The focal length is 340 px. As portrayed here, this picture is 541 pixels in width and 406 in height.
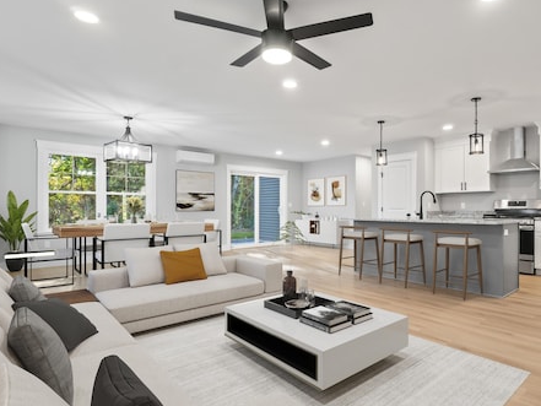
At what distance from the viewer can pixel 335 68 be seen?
356 cm

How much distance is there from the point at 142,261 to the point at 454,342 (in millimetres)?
2919

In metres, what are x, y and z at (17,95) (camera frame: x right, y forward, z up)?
(-3.14, 4.87, 1.35)

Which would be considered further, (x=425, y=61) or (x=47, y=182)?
(x=47, y=182)

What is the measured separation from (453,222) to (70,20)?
4.50m

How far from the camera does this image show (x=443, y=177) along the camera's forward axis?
6.48 m

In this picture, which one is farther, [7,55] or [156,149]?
[156,149]

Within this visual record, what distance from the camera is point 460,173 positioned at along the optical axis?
20.4ft

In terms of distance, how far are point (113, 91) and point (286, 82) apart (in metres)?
2.15

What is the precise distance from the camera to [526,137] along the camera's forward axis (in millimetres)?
5578

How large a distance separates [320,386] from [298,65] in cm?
296

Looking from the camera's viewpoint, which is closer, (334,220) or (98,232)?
(98,232)

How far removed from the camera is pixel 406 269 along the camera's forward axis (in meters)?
4.33

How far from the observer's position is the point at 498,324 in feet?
9.73

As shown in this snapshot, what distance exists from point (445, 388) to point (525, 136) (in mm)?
5491

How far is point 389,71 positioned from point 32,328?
3590 millimetres

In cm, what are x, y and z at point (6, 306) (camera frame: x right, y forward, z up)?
(-138, 201, -55)

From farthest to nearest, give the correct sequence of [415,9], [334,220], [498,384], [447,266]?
1. [334,220]
2. [447,266]
3. [415,9]
4. [498,384]

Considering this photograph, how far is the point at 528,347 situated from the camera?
2.44 meters

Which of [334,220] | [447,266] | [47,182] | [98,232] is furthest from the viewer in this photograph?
[334,220]

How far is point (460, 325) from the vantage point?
117 inches

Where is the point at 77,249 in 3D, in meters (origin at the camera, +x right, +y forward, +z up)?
(-3.07, 6.03, -0.78)

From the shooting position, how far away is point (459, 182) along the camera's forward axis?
6.23 meters
